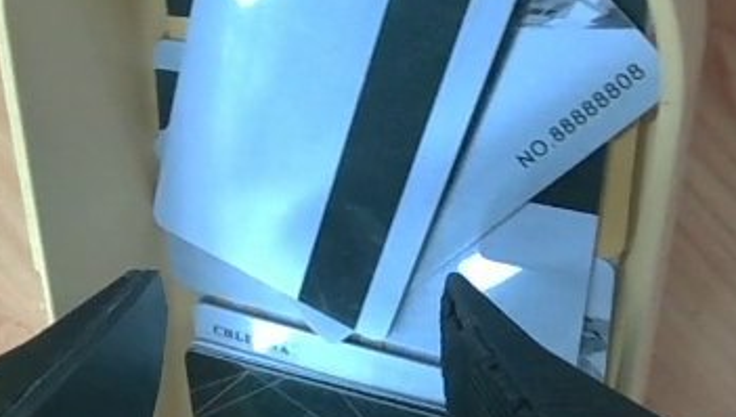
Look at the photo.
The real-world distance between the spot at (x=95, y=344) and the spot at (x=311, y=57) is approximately 6.0 cm.
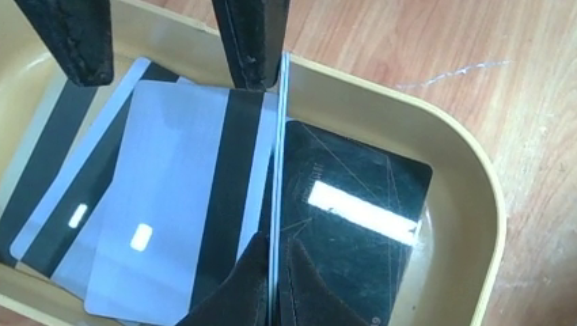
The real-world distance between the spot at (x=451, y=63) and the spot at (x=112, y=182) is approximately 13.5 cm.
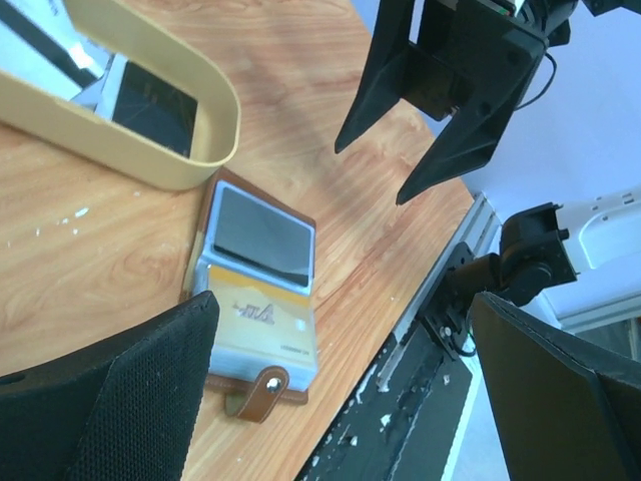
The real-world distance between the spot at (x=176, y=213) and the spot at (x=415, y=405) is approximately 26.7 cm.
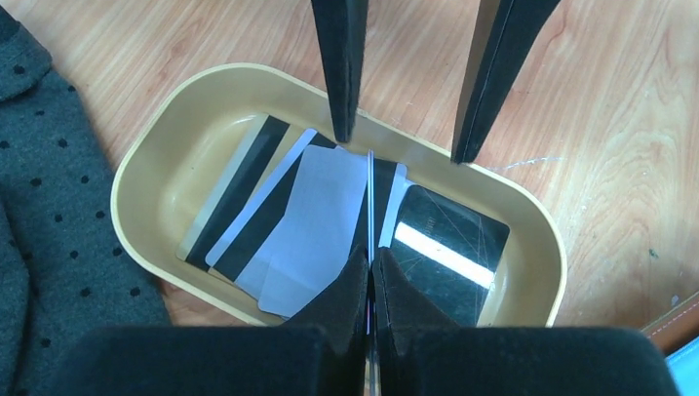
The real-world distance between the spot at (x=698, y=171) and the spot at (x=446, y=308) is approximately 17.0 cm.
